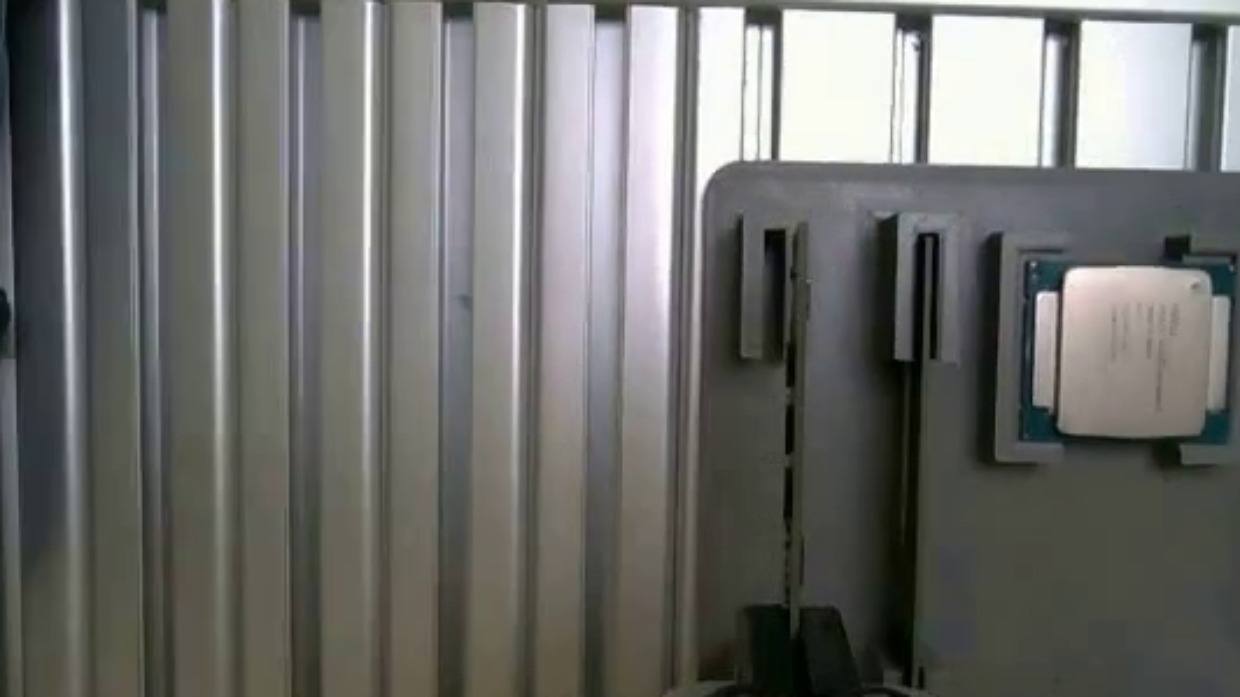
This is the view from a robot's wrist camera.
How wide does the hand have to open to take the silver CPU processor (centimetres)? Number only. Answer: 4.7
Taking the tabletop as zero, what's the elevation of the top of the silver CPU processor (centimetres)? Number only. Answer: 2.3
